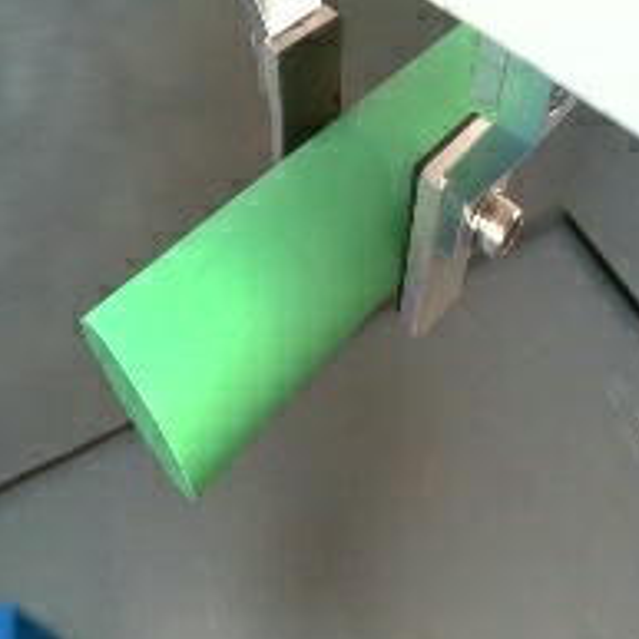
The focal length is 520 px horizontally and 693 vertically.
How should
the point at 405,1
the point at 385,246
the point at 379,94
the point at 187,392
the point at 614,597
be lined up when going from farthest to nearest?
the point at 405,1
the point at 614,597
the point at 379,94
the point at 385,246
the point at 187,392

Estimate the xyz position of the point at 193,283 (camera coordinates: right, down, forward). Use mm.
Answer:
(-28, -6, 118)

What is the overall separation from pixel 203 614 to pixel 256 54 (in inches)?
8.10

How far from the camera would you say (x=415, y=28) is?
0.330 metres

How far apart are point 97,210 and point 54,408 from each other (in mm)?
86

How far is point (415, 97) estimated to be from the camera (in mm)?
155

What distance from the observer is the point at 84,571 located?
0.884 ft

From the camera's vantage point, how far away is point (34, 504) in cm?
28.6

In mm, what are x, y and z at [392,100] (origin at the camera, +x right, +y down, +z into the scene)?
(22, -49, 155)

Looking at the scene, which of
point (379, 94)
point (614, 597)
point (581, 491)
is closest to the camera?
point (379, 94)

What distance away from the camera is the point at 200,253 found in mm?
123

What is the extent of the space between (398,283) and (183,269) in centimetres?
6.1

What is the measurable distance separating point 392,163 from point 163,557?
0.209 m

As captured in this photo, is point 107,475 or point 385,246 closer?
point 385,246

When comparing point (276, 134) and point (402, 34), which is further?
point (402, 34)

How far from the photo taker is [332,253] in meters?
0.130

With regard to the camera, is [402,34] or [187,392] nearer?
[187,392]

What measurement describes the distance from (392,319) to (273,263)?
232 millimetres

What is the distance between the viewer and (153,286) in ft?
0.385

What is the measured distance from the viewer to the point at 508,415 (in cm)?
31.4

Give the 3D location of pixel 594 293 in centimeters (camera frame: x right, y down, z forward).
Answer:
(19.3, -1.4, 35.9)

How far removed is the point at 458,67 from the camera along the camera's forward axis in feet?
0.540
